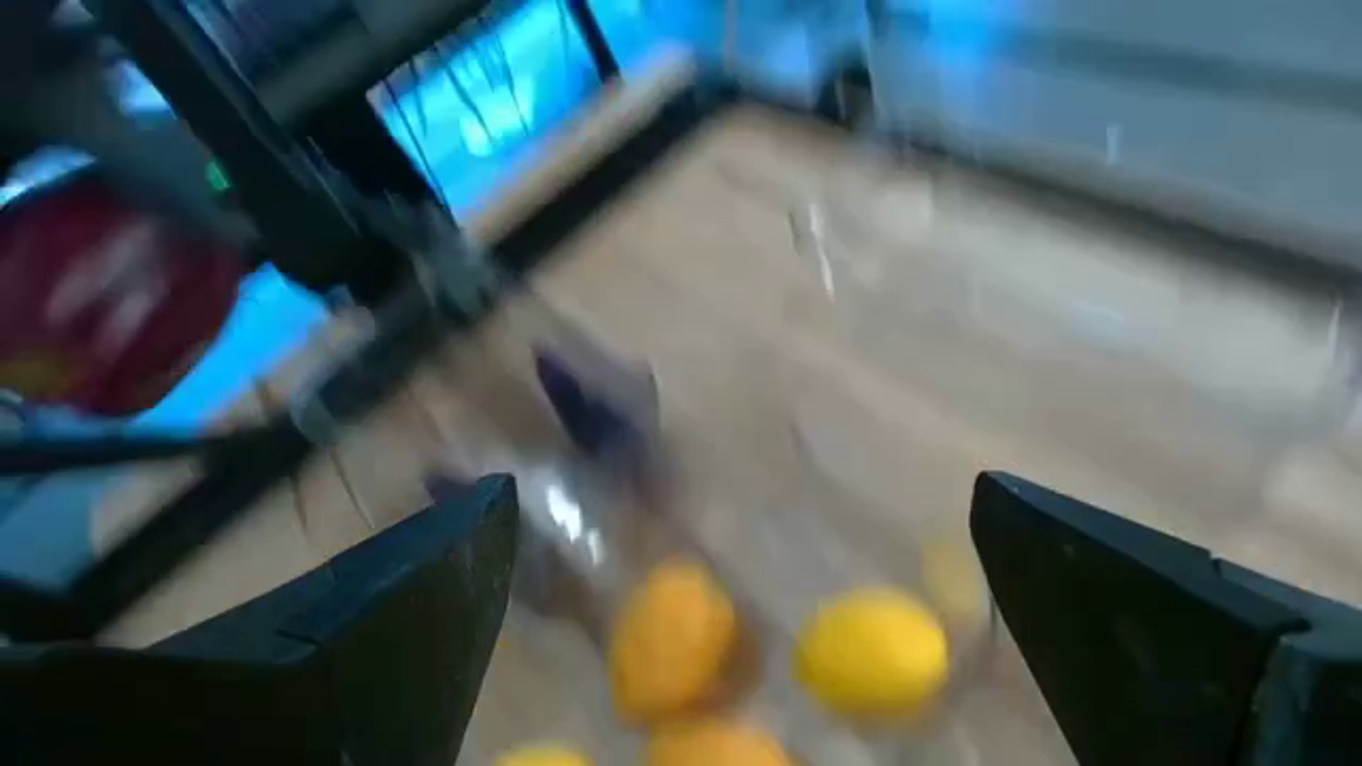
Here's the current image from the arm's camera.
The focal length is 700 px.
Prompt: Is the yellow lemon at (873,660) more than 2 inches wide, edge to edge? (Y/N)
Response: Y.

